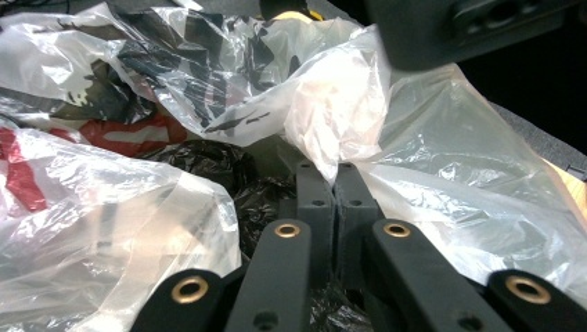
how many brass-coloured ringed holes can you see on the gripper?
four
Need depth of pixel (302, 255) from the camera. No need to be exact.
6 centimeters
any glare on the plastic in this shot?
Yes, there are bright reflections on the crinkled clear plastic.
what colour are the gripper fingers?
black
In this image, is the bag at (332, 116) over 26 centimeters away from the camera? Yes or no?
no
how far away is pixel (290, 245) from the camera in this shot
No need to be exact.
7 centimeters
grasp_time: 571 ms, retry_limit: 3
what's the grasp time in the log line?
571 ms
